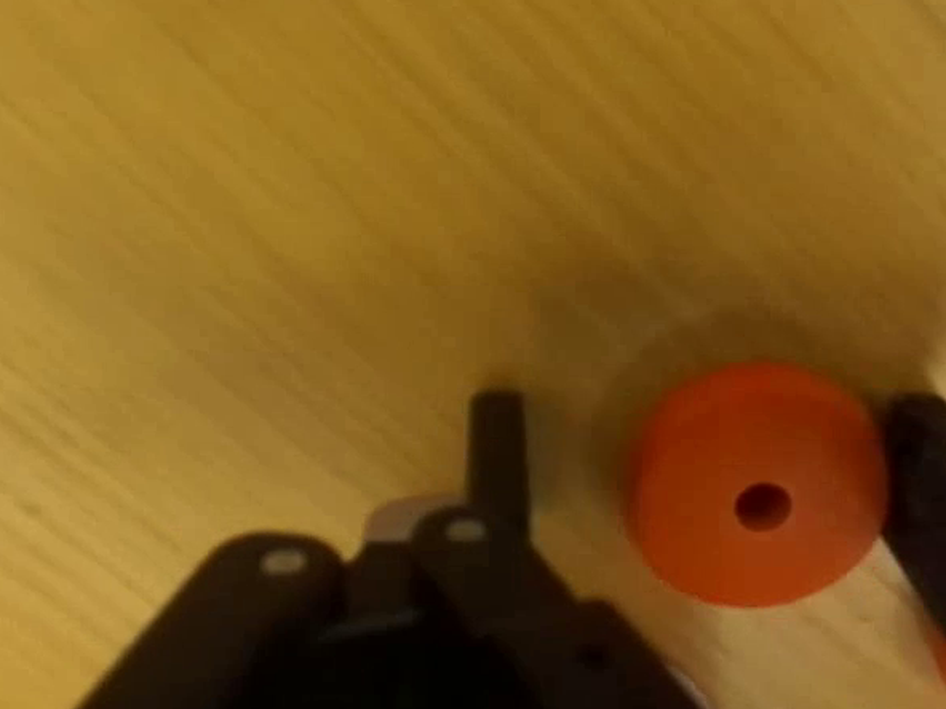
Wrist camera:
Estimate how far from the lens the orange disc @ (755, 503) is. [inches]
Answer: 6.5 inches.
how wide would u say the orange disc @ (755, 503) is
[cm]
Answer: 3.4 centimetres.
